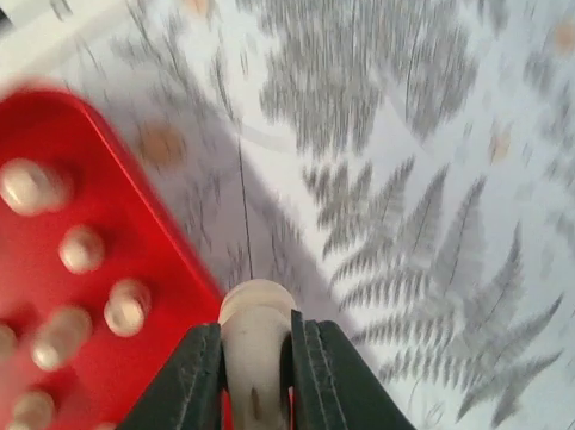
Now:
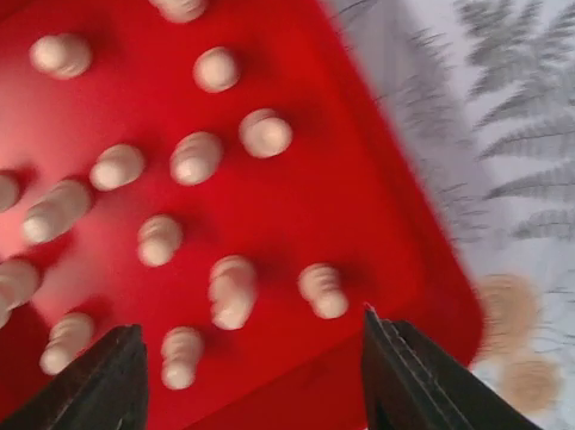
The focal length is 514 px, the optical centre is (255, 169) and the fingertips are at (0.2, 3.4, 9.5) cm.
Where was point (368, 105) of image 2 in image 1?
[212, 281]
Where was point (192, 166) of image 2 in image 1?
[49, 347]
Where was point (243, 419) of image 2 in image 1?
out of view
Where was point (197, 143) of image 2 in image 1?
[60, 321]
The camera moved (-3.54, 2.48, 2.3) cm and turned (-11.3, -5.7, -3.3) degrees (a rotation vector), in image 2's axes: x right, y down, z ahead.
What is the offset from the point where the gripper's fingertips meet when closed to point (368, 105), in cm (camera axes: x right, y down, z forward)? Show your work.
Match in image 1: (212, 281)
Lens distortion: small
Without the rotation = (212, 281) rotated by (11.3, 5.7, 3.3) degrees = (260, 177)
Disparity in x = 260 − 368 = -108 px
Pixels from centre = 260 − 255 = 5 px
Depth = (focal length × move right − pixels from centre × move ahead) / disparity = (514 × (-3.54) − 5 × 2.3) / (-108) = (-1819.56 − 11.5) / (-108) = -1831.06 / (-108) = 17.0 cm
Right of the camera = (x − centre x) × depth / focal length = (368 − 255) × 17.0 / 514 = 3.7 cm
Down from the camera = (y − centre y) × depth / focal length = (105 − 169) × 17.0 / 514 = -2.1 cm
From the fingertips = (right, down, depth) − fingertips = (3.7, -2.1, 17.0) − (0.2, 3.4, 9.5) = (3.5, -5.5, 7.5) cm
Is that point where the fingertips would close? no
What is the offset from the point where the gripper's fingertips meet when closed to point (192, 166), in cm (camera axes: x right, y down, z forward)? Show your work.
Match in image 1: (49, 347)
Lens distortion: small
Without the rotation = (49, 347) rotated by (11.3, 5.7, 3.3) degrees = (108, 226)
Disparity in x = 108 − 192 = -84 px
Pixels from centre = 108 − 255 = -147 px
Depth = (focal length × move right − pixels from centre × move ahead) / disparity = (514 × (-3.54) − (-147) × 2.3) / (-84) = (-1819.56 − (-338.1)) / (-84) = -1481.46 / (-84) = 17.6 cm
Right of the camera = (x − centre x) × depth / focal length = (192 − 255) × 17.6 / 514 = -2.2 cm
Down from the camera = (y − centre y) × depth / focal length = (166 − 169) × 17.6 / 514 = -0.1 cm
From the fingertips = (right, down, depth) − fingertips = (-2.2, -0.1, 17.6) − (0.2, 3.4, 9.5) = (-2.4, -3.5, 8.1) cm
Is that point where the fingertips would close? no
